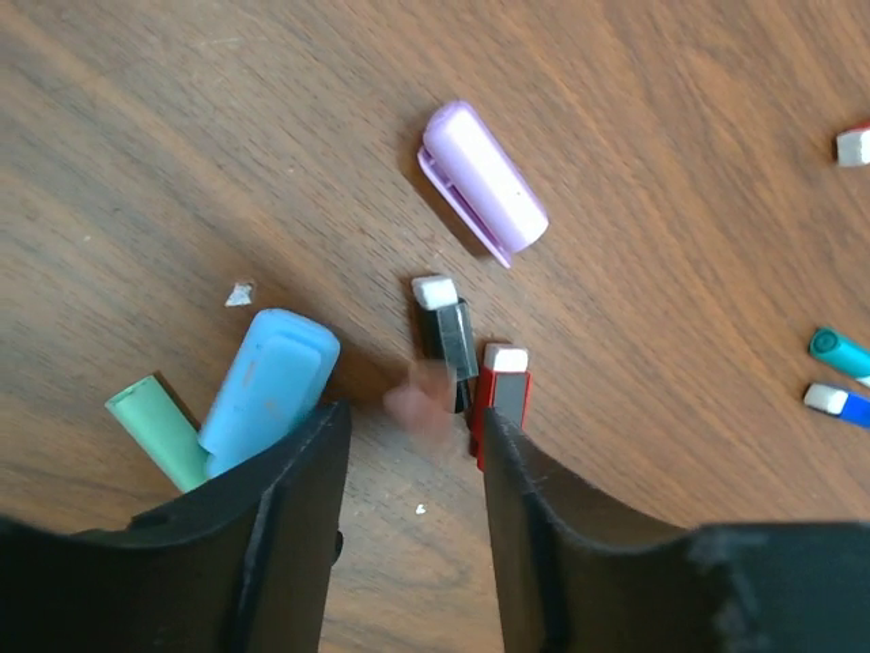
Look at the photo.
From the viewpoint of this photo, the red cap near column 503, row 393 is 15.9 centimetres away.
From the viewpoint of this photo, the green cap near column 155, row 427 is 13.2 centimetres away.
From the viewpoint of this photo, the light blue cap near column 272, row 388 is 12.7 centimetres away.
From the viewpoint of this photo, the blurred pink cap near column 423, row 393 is 16.3 centimetres away.
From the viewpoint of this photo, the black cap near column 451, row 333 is 15.0 centimetres away.
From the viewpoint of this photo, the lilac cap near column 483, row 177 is 13.4 centimetres away.
